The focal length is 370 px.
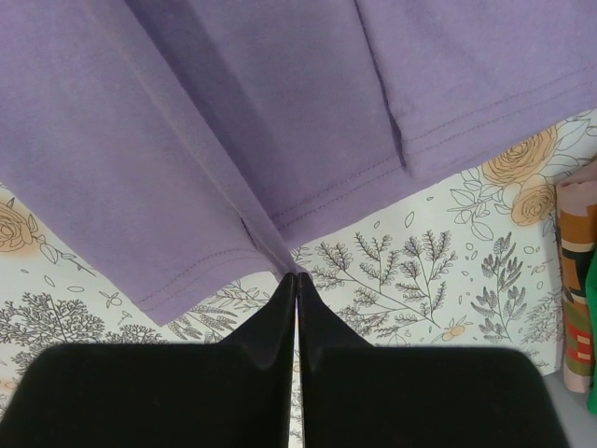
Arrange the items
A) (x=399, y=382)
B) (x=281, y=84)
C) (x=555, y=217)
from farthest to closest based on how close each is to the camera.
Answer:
1. (x=555, y=217)
2. (x=281, y=84)
3. (x=399, y=382)

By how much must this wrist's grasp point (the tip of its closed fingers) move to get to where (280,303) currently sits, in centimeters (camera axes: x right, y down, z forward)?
(-0.4, 0.2, -4.6)

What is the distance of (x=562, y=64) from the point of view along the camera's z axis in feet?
0.494

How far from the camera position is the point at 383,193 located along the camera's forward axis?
175 mm

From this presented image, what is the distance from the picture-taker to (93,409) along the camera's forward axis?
0.100 feet

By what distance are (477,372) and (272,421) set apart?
0.040 meters

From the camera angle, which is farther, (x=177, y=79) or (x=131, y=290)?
(x=131, y=290)

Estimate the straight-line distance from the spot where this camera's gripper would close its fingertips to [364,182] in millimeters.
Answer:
55

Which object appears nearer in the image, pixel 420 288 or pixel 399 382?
pixel 399 382

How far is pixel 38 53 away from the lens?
0.395 ft

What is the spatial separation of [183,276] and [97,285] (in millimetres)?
47

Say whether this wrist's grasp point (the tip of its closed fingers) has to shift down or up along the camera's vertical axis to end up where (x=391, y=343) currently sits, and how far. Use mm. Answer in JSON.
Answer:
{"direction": "down", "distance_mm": 61}

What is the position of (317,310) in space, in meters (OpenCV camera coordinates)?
(0.005, 0.022, 0.097)

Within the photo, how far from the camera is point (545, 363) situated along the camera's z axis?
30.5 cm

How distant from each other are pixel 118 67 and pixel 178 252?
8.1 cm

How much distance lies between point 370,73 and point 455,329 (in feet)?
0.628

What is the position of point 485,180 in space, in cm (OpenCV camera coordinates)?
(9.5, -2.4, 18.5)

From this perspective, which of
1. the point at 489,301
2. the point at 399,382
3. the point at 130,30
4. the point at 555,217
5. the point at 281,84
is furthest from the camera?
the point at 489,301

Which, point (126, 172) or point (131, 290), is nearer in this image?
point (126, 172)

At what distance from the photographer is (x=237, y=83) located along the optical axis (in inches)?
5.44

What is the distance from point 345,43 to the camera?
0.136 meters

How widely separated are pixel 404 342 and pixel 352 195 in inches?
5.33

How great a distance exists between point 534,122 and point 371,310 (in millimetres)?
134

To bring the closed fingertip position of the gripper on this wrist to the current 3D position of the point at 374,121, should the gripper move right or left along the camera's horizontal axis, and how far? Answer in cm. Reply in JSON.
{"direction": "right", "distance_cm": 3.3}

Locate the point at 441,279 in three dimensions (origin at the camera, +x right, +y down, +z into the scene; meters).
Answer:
(0.087, 0.031, 0.223)

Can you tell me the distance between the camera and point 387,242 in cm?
19.9

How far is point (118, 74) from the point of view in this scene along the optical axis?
0.419 feet
